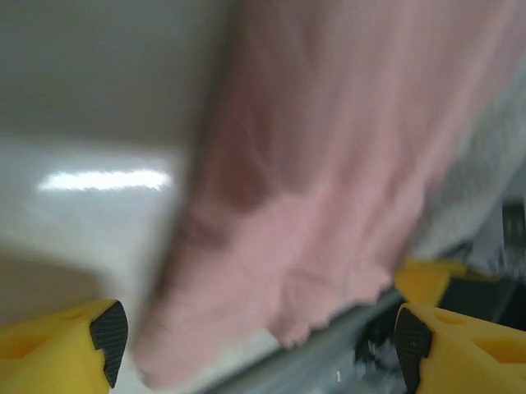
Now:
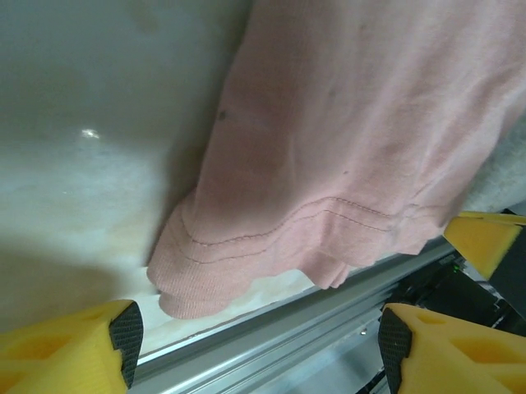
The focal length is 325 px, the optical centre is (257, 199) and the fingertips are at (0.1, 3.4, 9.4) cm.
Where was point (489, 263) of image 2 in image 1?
[432, 302]
